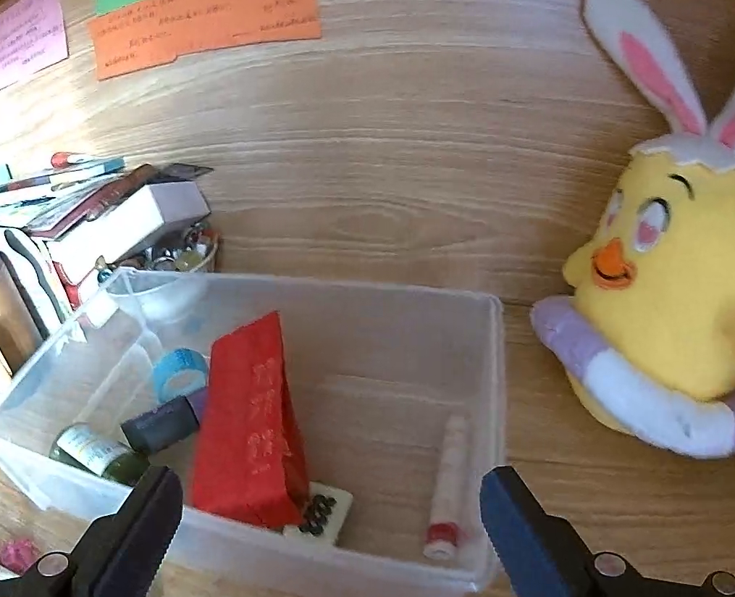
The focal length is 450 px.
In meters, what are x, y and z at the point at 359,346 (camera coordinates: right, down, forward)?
(-0.005, 0.030, 0.275)

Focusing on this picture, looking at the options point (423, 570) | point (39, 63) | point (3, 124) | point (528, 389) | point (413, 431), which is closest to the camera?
point (423, 570)

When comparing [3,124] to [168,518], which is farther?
[3,124]

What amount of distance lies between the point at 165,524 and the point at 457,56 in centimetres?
30.2

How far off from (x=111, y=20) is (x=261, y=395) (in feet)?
1.11

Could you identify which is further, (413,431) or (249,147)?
(249,147)

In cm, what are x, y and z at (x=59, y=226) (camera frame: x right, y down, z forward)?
(-23.6, -6.4, 28.6)

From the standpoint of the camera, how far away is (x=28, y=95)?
32.7cm

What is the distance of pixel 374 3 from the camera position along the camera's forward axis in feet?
0.84

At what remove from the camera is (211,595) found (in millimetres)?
170

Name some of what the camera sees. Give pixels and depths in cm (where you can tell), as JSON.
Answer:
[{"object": "blue tape roll", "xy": [177, 369], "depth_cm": 25.2}, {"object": "small green bottle", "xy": [98, 453], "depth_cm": 18.9}, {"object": "thin tube", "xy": [450, 486], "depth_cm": 20.6}, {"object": "yellow chick toy", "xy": [691, 311], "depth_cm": 16.8}, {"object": "red packet", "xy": [250, 434], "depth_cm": 20.7}, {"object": "clear box", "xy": [337, 566]}]

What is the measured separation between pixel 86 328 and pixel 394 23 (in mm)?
287

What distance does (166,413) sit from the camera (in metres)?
0.23

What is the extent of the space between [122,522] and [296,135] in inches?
11.95

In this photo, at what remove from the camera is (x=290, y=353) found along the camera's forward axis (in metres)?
0.29

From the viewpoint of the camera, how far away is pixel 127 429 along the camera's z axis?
0.721ft

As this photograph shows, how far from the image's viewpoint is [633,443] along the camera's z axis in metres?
0.23

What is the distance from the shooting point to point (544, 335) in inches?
9.05
